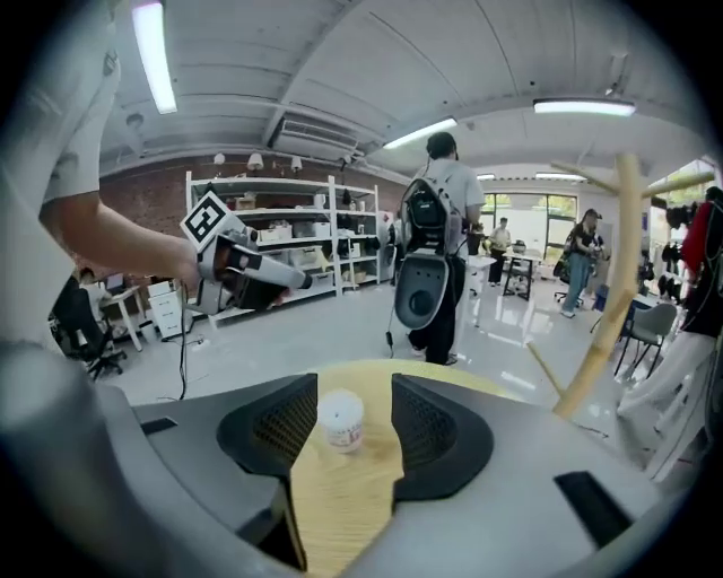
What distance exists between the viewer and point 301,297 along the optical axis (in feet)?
8.43

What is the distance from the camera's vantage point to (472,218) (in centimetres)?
84.2

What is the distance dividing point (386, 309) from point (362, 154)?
295.9cm

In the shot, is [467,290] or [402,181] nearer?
[467,290]

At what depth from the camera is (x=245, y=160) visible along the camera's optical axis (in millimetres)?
2060

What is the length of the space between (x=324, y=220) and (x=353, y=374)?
290.8 centimetres

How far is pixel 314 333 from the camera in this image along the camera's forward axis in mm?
1886

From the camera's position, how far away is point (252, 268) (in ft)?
0.61

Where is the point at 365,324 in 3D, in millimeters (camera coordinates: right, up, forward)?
(70, -426, 2077)

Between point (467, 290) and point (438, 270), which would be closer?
point (438, 270)

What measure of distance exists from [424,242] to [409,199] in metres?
0.28

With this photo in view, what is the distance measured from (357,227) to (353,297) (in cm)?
130.1

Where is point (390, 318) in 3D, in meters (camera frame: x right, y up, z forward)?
(0.400, -0.379, 2.203)

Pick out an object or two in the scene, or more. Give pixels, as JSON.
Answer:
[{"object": "container", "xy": [340, 421]}]

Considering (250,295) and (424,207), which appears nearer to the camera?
(250,295)

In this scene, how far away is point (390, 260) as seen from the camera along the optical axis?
3.75m

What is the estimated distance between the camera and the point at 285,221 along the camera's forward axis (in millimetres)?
2365

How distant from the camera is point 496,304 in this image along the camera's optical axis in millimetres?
2289
